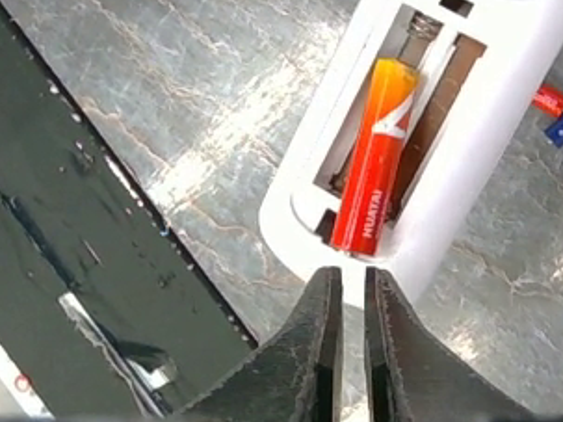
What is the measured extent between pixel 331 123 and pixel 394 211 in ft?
0.080

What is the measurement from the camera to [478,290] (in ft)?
1.062

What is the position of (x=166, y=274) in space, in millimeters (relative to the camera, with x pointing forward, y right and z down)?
(373, -57, 31)

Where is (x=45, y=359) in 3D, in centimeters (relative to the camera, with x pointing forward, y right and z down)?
(39.7, -12.2, 7.8)

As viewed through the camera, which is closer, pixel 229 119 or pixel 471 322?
pixel 471 322

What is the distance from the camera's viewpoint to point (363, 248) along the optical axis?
0.157 m

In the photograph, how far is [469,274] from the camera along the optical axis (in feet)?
1.063

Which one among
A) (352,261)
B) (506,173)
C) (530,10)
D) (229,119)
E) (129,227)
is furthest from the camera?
(129,227)

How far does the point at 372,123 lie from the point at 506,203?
0.592 feet

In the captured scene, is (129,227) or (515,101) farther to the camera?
(129,227)

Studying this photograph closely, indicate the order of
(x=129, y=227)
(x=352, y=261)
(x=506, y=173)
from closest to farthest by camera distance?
(x=352, y=261)
(x=506, y=173)
(x=129, y=227)

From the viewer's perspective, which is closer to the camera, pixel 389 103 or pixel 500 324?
pixel 389 103

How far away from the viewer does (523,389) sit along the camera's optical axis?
0.322 m

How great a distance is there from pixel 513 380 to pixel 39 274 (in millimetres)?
245

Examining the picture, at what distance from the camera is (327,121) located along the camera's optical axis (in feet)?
0.541

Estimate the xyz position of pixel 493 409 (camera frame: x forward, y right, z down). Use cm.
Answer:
(7.7, 2.3, 2.2)

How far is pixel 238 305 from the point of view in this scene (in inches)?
14.27

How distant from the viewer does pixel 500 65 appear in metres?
0.148

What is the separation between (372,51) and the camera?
158 millimetres

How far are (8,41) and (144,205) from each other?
112 mm

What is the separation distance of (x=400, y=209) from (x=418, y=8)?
4.4cm

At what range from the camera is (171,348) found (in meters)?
0.375
